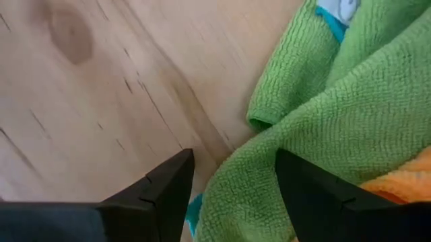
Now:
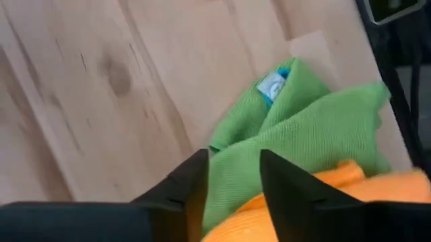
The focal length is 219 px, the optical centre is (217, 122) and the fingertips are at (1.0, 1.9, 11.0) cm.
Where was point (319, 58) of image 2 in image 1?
out of view
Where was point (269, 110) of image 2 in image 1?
[343, 40]
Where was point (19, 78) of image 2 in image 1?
out of view
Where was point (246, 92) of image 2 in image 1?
[295, 18]
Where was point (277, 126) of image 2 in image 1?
[370, 60]
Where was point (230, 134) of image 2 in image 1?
[283, 92]
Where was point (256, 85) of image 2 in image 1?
[312, 4]
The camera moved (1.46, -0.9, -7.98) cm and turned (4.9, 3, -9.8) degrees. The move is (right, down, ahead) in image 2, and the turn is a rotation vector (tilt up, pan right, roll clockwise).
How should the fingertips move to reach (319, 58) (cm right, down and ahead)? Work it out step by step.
In image 1: out of view, so can't triangulate
Depth ~ 22.5 cm
Right of the camera ~ 10.6 cm
Down from the camera ~ -6.7 cm
From the fingertips = (right, down, depth) - fingertips = (10.6, -6.7, 22.5) - (1.0, 1.9, 11.0) = (9.6, -8.6, 11.5) cm
Would the fingertips close on that exact spot? no
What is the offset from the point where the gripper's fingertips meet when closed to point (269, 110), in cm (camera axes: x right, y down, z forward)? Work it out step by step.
In image 1: (343, 40)
Lens distortion: small
Corrected for the turn = (343, 40) rotated by (-4.9, -3, 9.8) degrees = (335, 83)
Parallax in x = 335 - 269 = 66 px
Pixels from centre = 335 - 217 = 118 px
Depth = (focal length * move right - pixels from centre * move ahead) / parallax = (219 * 1.46 - 118 * (-7.98)) / 66 = (319.74 - (-941.64)) / 66 = 1261.38 / 66 = 19.1 cm
Right of the camera = (x - centre x) * depth / focal length = (269 - 217) * 19.1 / 219 = 4.5 cm
Down from the camera = (y - centre y) * depth / focal length = (110 - 122) * 19.1 / 219 = -1.0 cm
From the fingertips = (right, down, depth) - fingertips = (4.5, -1.0, 19.1) - (1.0, 1.9, 11.0) = (3.5, -2.9, 8.1) cm
Would the fingertips close on that exact spot? no
